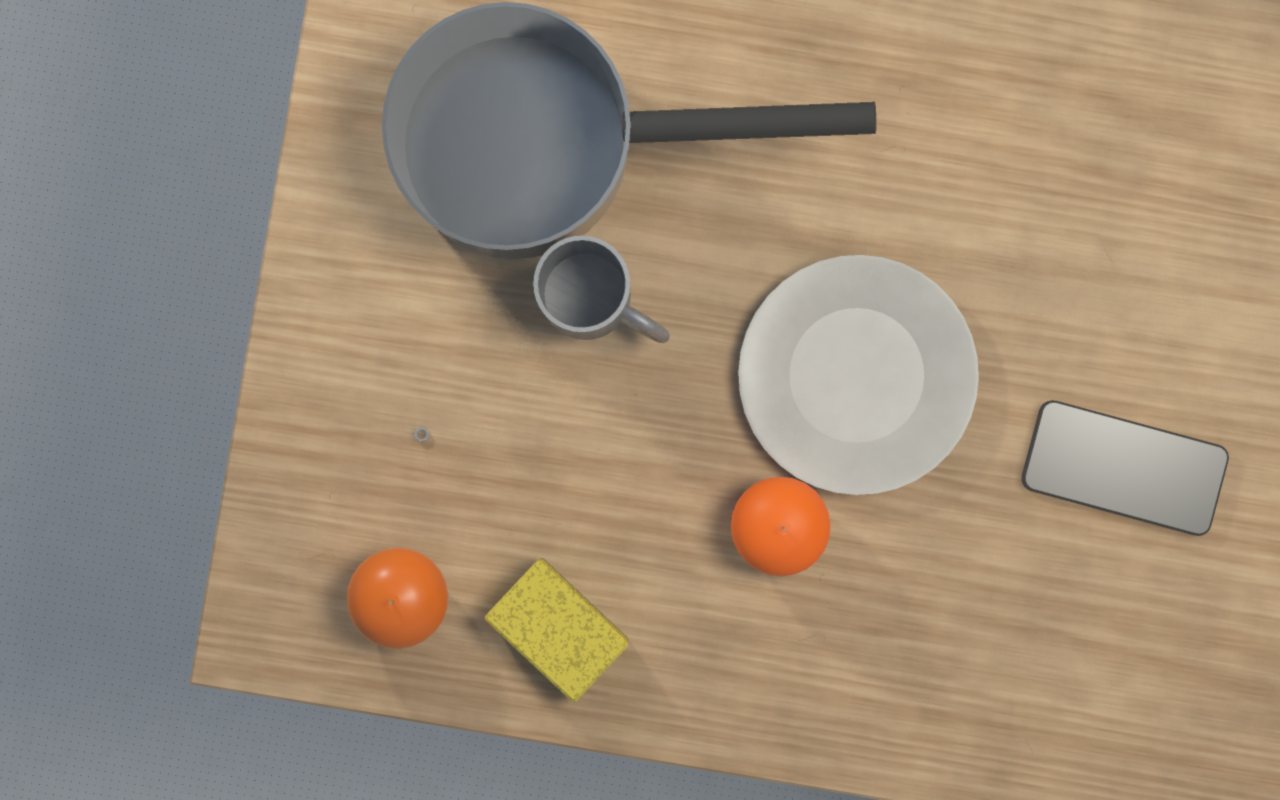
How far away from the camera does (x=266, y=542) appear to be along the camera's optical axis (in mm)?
1501

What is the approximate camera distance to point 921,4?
1.510 m

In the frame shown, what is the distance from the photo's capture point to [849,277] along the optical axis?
4.897ft

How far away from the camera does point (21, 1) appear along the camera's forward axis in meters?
2.438

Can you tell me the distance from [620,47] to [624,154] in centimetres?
13.2

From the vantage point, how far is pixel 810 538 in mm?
1441

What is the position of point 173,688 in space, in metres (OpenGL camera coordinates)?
(-0.545, -0.337, -2.417)

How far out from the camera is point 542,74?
1.505 meters

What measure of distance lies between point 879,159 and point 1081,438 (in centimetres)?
25.0

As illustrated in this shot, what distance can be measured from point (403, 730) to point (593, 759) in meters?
0.225

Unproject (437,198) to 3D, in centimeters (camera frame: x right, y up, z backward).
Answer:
(-14.7, 14.6, -150.3)

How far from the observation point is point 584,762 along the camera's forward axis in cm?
241.5

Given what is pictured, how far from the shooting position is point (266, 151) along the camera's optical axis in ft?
7.982

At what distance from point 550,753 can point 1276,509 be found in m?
1.126

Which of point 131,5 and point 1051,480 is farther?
point 131,5

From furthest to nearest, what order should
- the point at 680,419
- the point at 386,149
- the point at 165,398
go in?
the point at 165,398, the point at 680,419, the point at 386,149

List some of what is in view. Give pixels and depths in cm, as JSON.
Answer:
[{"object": "plate", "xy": [858, 374], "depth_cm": 150.0}, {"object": "pot", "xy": [541, 128], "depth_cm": 150.4}]

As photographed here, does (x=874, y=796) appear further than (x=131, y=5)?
No
